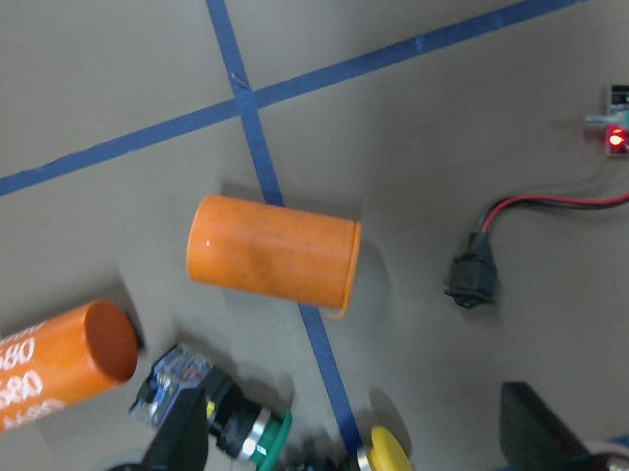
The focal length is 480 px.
| left or right the orange cylinder at 79,354 | left |
| the orange cylinder at 79,354 observed depth | 9.3 in |
